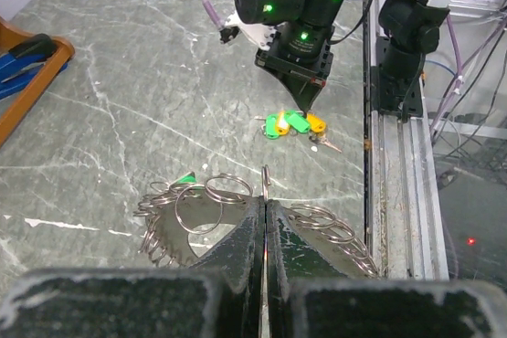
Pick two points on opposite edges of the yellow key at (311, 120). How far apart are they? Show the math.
Real size ≈ 3.7 cm
Opposite edges: (306, 115), (323, 131)
Size in the image = √((323 − 306)² + (131 − 115)²) = 23 px
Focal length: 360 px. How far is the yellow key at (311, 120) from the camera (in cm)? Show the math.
Depth = focal length × real size ÷ size in the image = 360 × 3.7 ÷ 23 = 57.9 cm
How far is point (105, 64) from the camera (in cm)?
63.8
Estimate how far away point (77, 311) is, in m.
0.038
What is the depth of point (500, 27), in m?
0.768
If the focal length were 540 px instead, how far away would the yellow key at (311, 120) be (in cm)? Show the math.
Depth = focal length × real size ÷ size in the image = 540 × 3.7 ÷ 23 = 86.9 cm
